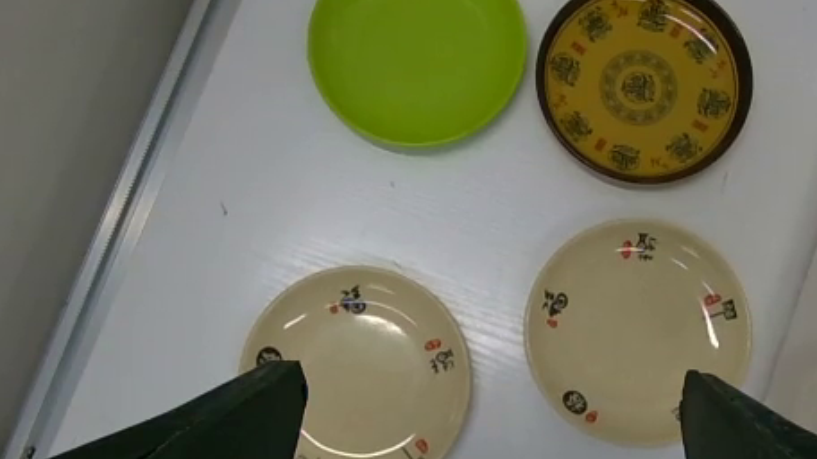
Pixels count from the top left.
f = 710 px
(1) Gripper fingertips — closer to the cream plate at (378,346) or the glossy lime green round plate at (418,42)? Answer in a sentence.
Solution: Closest is the cream plate.
(2) Which way is the patterned plate at (645,81) from the gripper, left or right? Answer in a sentence.
Solution: That's right.
(3) Given the gripper's current pointing direction, how far ahead of the fingertips is the patterned plate at (645,81)? Measure in cm. Tell me briefly.
Solution: 35.6 centimeters from the fingertips.
